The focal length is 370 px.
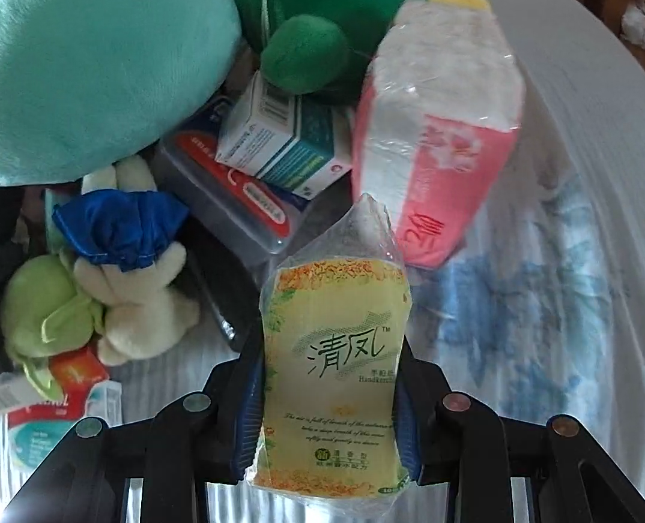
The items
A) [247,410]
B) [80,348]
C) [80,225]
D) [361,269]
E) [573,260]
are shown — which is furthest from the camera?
[573,260]

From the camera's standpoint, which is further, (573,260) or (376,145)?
(573,260)

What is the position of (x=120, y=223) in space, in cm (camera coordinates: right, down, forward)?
(-9.6, -1.7, 15.6)

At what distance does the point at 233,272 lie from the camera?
0.619 feet

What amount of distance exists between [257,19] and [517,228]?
19.1 centimetres

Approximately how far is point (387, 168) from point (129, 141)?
0.352 feet

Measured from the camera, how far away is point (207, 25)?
0.395ft

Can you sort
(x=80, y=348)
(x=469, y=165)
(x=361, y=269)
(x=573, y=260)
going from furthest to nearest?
(x=573, y=260) > (x=80, y=348) > (x=469, y=165) > (x=361, y=269)

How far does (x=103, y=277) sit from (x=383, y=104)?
5.99 inches

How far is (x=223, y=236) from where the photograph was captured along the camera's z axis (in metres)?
0.189

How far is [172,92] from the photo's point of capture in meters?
0.124

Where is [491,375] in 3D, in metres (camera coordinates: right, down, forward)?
(0.089, 0.062, 0.177)

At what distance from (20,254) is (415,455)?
223mm

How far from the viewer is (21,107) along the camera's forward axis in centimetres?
9.5

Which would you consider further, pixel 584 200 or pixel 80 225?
pixel 584 200

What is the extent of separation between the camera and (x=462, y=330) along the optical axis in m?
0.188

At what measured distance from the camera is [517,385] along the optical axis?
172 millimetres

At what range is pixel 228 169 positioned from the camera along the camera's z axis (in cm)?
17.3

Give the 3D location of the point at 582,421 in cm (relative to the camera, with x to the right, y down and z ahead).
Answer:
(14.1, 9.2, 15.3)

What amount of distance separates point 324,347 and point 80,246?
0.437 feet

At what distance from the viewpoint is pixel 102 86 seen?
0.106 m

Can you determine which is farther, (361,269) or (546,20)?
(546,20)
